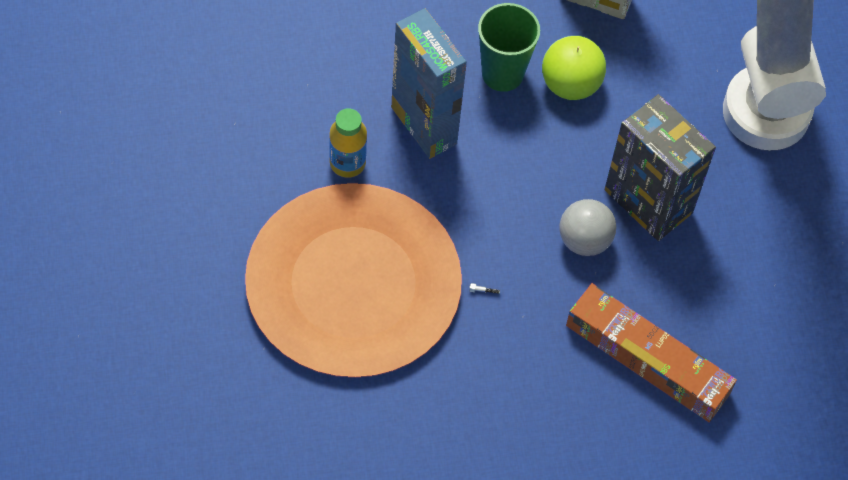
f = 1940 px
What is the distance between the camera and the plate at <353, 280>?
Roughly 2.26 m from the viewpoint.
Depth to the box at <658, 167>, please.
2.20 m.
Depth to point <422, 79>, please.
Roughly 2.23 m.
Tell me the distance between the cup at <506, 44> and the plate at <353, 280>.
Somewhere around 0.37 m.
